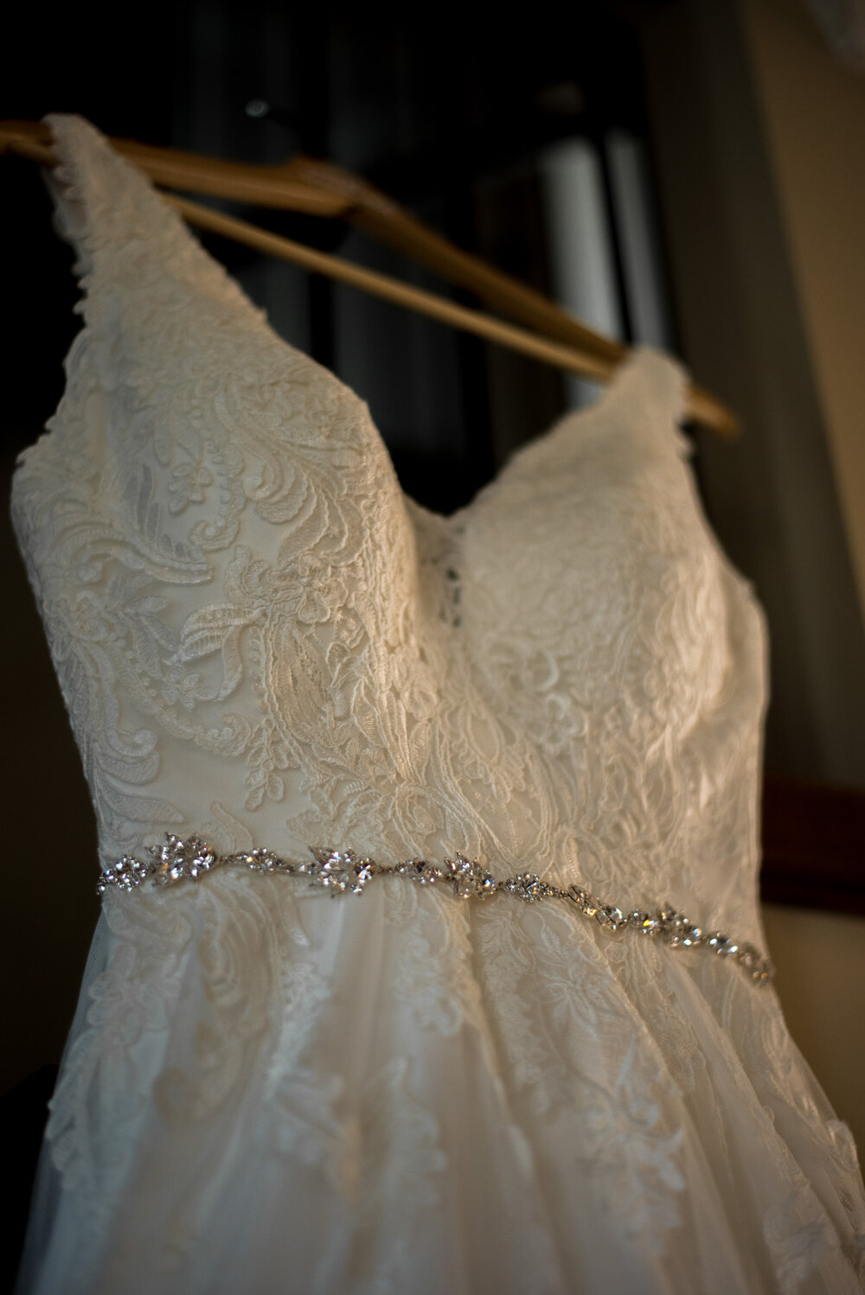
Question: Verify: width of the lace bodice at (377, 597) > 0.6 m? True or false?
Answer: False.

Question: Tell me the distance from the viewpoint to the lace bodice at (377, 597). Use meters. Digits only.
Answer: 0.652

